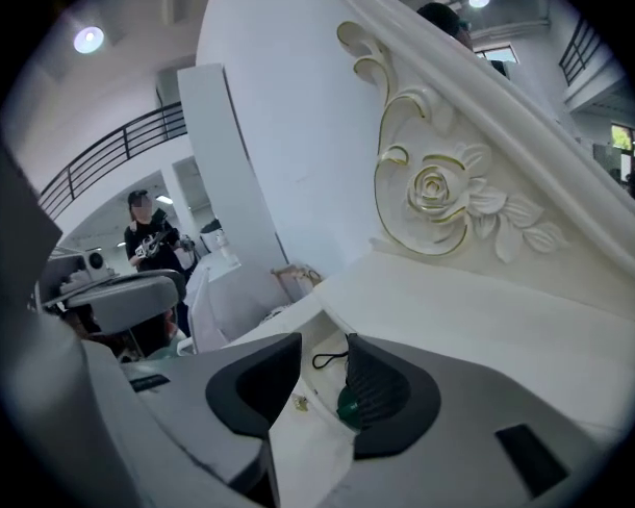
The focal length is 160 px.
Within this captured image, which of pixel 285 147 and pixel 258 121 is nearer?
pixel 285 147

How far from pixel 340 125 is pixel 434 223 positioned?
22.4 cm

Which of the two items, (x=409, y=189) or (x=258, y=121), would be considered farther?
(x=258, y=121)

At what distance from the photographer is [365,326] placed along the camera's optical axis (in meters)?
0.135

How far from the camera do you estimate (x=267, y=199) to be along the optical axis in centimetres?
74.7

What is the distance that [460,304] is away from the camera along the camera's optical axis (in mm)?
113

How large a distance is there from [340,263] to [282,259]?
519 millimetres

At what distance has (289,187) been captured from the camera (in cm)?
49.6

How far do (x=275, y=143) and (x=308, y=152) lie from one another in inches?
7.54

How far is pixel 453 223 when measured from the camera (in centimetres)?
12.8

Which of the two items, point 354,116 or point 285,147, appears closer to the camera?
point 354,116

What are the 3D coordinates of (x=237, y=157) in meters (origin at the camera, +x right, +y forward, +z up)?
(-0.404, 0.676, 0.485)

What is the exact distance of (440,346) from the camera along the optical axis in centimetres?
9.0

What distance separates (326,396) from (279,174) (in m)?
0.598

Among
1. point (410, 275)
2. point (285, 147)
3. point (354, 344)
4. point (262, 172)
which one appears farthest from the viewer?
point (262, 172)

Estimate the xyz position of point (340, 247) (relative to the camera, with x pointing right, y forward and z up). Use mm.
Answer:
(61, 409, 18)

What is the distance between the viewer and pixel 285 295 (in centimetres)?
90.8

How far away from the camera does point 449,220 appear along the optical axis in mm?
123

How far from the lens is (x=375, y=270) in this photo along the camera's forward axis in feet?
0.696

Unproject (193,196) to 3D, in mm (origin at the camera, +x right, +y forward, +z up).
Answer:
(-2652, 2753, 1226)

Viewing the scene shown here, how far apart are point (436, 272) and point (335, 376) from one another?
18.0 cm

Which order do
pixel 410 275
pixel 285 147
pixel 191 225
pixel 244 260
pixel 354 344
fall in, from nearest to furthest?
pixel 354 344 < pixel 410 275 < pixel 285 147 < pixel 244 260 < pixel 191 225

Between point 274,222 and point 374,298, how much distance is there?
73.6 cm
